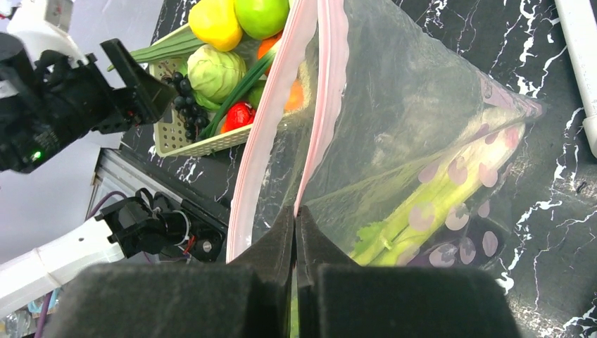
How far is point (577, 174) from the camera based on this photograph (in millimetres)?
324

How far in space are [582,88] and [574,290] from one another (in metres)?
0.212

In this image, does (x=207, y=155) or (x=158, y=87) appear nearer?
(x=158, y=87)

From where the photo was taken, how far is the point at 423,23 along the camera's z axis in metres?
0.408

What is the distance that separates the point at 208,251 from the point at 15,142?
337mm

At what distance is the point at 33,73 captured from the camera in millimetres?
262

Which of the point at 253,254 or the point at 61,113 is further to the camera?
the point at 61,113

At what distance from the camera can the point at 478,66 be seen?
374 millimetres

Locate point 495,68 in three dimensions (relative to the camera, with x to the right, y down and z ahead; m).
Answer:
(0.238, -0.126, 0.366)

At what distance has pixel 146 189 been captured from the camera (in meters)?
0.602

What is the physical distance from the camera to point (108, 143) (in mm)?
723

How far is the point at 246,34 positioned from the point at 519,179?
42.7 centimetres

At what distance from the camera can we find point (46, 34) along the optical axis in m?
0.293

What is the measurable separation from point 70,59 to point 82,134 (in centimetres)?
7.8

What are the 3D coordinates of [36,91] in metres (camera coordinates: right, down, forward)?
(-0.237, -0.073, 0.273)

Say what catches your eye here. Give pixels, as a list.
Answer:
- green stalk (415, 211)
- pink zipper (271, 120)
- zip-top bag (422, 105)

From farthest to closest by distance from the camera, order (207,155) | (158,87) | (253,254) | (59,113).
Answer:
(207,155), (158,87), (59,113), (253,254)

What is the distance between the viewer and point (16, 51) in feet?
0.792
